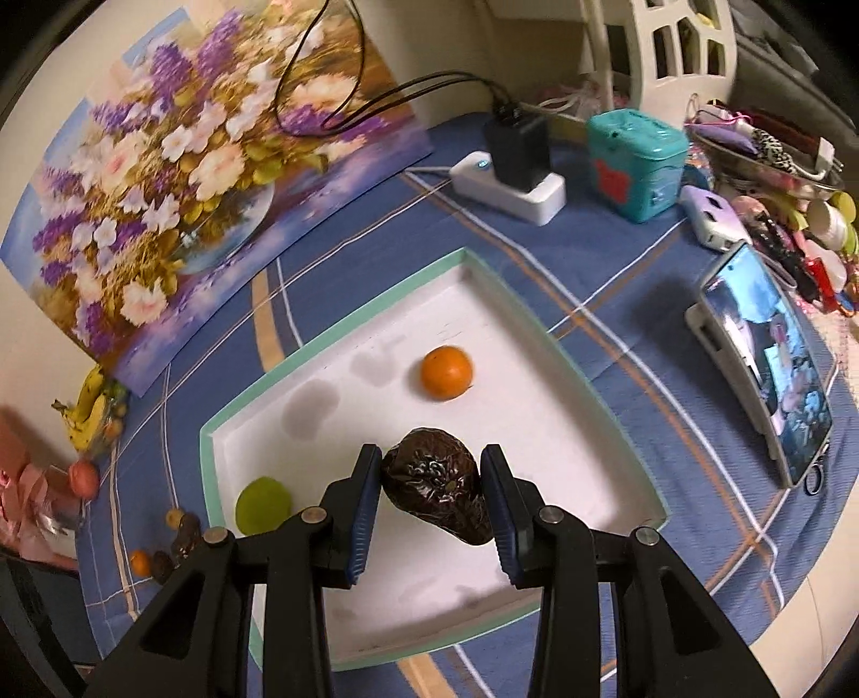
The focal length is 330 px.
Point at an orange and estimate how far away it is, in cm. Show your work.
Position in the image: (447, 372)
Edge pixels: (421, 384), (472, 361)
Size in pixels = √((472 - 421)² + (384 - 361)²) = 56 px
Physical size ≈ 3.5 cm
Distance = focal length · physical size / size in pixels = 330 · 3.5 / 56 = 20.6 cm
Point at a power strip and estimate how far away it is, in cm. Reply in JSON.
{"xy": [536, 206], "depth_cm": 24.8}
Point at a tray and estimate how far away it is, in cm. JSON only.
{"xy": [322, 357], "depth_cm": 25.9}
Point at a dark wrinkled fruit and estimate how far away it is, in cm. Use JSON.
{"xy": [439, 484], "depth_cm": 10.3}
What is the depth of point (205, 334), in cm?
36.6
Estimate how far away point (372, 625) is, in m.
0.17
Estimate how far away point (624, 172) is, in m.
0.20
